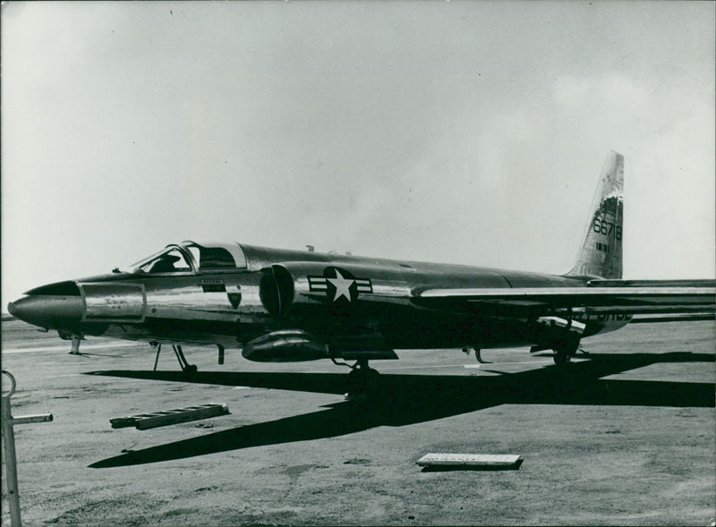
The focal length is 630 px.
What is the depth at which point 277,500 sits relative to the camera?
5473 millimetres

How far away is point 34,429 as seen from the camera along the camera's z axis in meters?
9.70

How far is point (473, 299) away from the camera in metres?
11.9

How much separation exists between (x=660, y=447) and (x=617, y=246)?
13.7m

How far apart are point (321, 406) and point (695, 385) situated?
7.18m

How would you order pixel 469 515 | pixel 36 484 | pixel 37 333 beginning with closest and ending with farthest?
1. pixel 469 515
2. pixel 36 484
3. pixel 37 333

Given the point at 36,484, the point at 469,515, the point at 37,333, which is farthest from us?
the point at 37,333

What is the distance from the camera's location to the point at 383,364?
19.8 meters

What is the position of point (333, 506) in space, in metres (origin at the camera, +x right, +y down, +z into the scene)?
(-0.20, 2.02, 5.24)

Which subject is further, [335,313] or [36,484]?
[335,313]

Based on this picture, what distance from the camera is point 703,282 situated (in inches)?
848

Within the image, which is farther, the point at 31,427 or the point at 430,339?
the point at 430,339

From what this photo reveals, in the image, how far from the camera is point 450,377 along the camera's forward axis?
15.4 m

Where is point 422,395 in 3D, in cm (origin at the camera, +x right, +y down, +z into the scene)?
(124, 253, 1204)

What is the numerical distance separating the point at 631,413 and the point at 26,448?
332 inches

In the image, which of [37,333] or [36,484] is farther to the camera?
[37,333]

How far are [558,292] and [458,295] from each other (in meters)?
1.78

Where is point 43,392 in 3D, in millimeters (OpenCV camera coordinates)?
(-6943, 2844, 13938)

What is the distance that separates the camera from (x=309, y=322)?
10938mm

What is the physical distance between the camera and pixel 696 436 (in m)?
7.54

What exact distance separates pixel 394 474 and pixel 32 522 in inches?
127

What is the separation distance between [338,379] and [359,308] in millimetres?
4566

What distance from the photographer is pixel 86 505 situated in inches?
219
